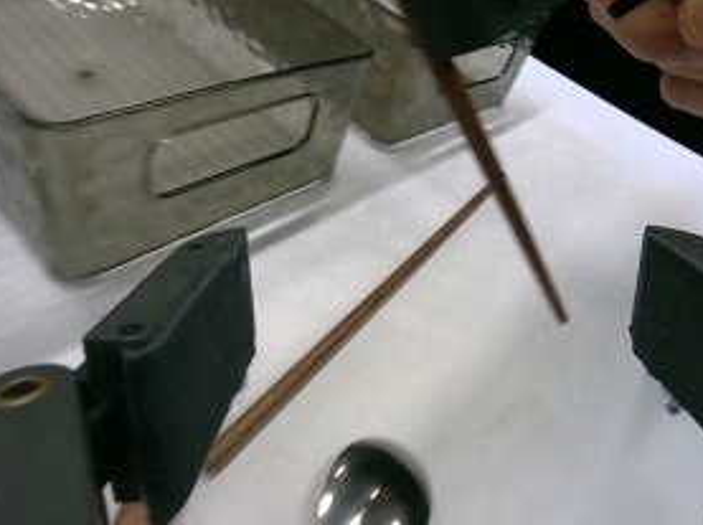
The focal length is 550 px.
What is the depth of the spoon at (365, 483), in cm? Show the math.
Real size: about 3.3 cm
Opposite edges: (326, 483), (420, 483)
Apparent size = 420 - 326 = 94 px
Depth = focal length * real size / apparent size = 550 * 3.3 / 94 = 19.3 cm
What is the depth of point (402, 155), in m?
0.344
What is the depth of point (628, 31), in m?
0.161
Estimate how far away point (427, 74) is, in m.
0.318
